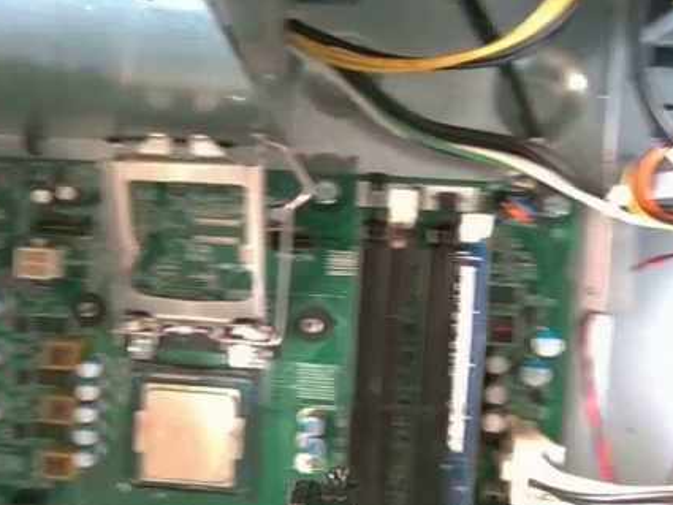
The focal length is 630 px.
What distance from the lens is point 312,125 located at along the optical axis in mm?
212

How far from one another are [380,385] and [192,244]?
7.6 centimetres

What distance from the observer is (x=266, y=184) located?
0.645 ft

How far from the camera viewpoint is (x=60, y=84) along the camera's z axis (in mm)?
126

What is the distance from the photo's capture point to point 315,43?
18.5 cm

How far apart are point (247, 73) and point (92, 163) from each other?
0.360 feet

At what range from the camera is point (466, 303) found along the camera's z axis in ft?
0.599

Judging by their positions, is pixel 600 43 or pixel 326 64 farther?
pixel 600 43

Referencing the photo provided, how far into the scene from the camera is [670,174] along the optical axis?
0.173 meters

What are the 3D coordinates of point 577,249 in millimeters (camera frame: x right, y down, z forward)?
(78, -1, 211)

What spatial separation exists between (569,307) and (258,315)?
0.099m

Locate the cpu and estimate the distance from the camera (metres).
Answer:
(190,434), 0.197 metres

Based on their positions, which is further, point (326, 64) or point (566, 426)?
point (566, 426)

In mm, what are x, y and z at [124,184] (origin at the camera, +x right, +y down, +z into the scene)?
(-62, -20, 179)

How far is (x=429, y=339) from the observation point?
0.199m

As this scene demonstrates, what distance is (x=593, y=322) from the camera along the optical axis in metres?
0.215

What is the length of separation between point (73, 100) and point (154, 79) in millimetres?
36
